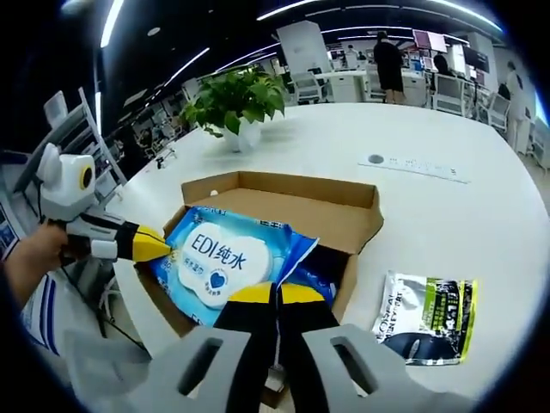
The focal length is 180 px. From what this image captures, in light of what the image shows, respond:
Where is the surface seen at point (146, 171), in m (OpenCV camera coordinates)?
(-0.955, -0.233, 1.077)

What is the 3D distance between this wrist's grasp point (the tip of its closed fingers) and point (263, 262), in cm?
2.3

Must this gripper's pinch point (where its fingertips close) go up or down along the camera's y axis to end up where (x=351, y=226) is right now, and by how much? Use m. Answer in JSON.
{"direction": "up", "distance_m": 0.027}

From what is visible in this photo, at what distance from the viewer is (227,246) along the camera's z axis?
0.511 ft

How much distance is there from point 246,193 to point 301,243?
26.3cm

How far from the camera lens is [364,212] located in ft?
0.829

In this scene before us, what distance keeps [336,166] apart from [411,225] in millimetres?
227

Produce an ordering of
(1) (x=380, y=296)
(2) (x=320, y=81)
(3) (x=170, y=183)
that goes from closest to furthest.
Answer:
1. (1) (x=380, y=296)
2. (3) (x=170, y=183)
3. (2) (x=320, y=81)

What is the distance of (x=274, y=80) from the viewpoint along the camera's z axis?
21.07 inches

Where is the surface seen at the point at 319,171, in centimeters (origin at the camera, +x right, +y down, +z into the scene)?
(10.2, -7.4, 40.9)

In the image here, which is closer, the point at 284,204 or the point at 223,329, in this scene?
the point at 223,329

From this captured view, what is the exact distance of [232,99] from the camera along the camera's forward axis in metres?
0.488

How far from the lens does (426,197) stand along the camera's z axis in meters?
0.253

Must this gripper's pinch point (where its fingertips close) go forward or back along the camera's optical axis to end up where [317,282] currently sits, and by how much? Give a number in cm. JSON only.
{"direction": "forward", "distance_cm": 5.5}

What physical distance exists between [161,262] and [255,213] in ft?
0.476

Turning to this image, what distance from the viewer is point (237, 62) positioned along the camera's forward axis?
4.715 m

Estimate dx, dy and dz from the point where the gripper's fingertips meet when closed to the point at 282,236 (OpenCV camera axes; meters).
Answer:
(-0.006, -0.029, 0.015)

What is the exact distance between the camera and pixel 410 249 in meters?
0.204

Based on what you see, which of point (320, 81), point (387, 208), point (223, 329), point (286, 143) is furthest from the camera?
point (320, 81)

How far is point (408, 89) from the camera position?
1.677 metres

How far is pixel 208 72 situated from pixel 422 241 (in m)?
7.005

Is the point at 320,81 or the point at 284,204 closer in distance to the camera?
the point at 284,204

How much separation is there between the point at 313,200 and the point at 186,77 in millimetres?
7024

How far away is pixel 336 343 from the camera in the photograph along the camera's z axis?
4.8cm

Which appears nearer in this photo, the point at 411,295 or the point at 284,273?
the point at 284,273

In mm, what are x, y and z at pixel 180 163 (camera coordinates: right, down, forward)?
(-497, -204, 833)
